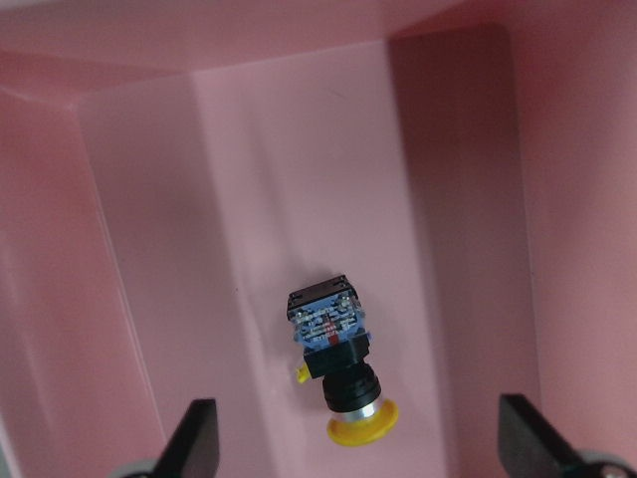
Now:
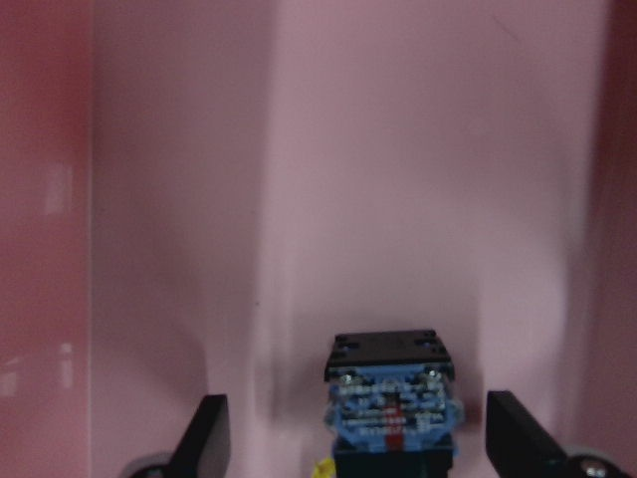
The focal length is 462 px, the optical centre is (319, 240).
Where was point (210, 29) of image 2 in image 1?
[164, 134]
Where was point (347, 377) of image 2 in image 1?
[299, 313]
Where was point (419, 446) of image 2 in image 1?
[347, 338]
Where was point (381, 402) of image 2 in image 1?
[320, 321]
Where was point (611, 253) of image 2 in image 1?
[430, 205]
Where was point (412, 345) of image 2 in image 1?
[331, 286]
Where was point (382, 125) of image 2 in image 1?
[282, 166]
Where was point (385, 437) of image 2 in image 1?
[328, 339]
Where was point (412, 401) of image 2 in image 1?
[336, 315]
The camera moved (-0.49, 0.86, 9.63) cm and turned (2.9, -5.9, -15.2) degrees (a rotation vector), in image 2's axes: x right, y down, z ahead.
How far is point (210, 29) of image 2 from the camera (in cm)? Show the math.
Match in image 1: (164, 134)
Lens distortion: small
With the camera's turn undone = (164, 134) rotated by (-2.9, 5.9, 15.2) degrees = (245, 131)
Parallax in y = 131 − 29 = 102 px
Pixels from centre = 131 − 240 = -109 px
Depth = (focal length × move down − pixels from centre × move ahead) / parallax = (462 × 0.86 − (-109) × 9.63) / 102 = (397.32 − (-1049.67)) / 102 = 1446.99 / 102 = 14.2 cm
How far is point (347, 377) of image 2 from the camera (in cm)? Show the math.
Match in image 1: (299, 313)
Lens distortion: small
With the camera's turn undone = (299, 313) rotated by (-2.9, 5.9, 15.2) degrees = (324, 335)
Parallax in y = 335 − 377 = -42 px
Pixels from centre = 335 − 240 = 95 px
Depth = (focal length × move down − pixels from centre × move ahead) / parallax = (462 × 0.86 − 95 × 9.63) / (-42) = (397.32 − 914.85) / (-42) = -517.53 / (-42) = 12.3 cm
